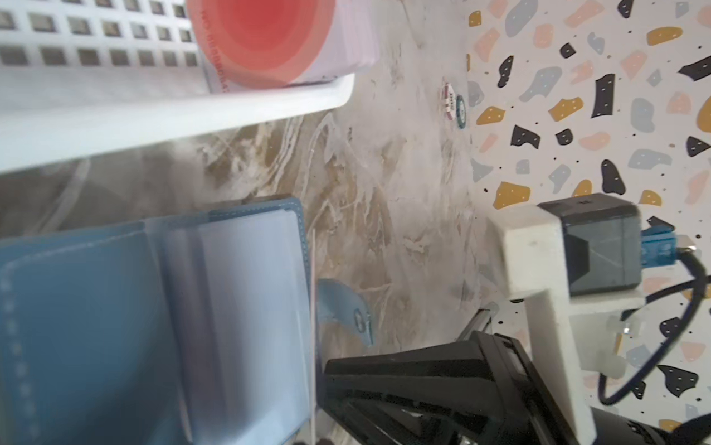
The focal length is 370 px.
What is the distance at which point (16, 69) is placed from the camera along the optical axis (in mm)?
88

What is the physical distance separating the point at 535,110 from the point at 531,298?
539mm

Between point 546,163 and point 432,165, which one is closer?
point 432,165

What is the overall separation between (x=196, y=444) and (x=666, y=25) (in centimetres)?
70.6

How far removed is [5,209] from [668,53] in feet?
2.349

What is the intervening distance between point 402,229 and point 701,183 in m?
0.481

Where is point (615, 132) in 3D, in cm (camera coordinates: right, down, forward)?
(36.4, -11.5, 59.2)

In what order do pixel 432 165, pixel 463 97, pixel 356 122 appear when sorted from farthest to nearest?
pixel 463 97 → pixel 432 165 → pixel 356 122

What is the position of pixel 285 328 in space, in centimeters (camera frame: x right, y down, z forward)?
(-3.2, 4.4, 16.0)

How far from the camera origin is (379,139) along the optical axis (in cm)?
28.9

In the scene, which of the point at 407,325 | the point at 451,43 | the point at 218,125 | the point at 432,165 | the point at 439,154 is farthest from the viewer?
the point at 451,43

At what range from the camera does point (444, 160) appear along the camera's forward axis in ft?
1.480

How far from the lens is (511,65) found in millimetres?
636

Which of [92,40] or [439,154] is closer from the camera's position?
[92,40]

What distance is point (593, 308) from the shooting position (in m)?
0.150

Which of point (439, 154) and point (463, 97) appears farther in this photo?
point (463, 97)

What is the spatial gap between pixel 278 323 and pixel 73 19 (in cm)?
11.9

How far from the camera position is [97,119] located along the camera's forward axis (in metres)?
0.067

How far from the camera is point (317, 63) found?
0.428ft

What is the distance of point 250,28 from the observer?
13.1cm

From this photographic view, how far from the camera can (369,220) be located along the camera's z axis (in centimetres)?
26.7

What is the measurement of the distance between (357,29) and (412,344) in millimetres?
258

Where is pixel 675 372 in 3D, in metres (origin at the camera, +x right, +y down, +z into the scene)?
(0.454, 0.204, 0.584)
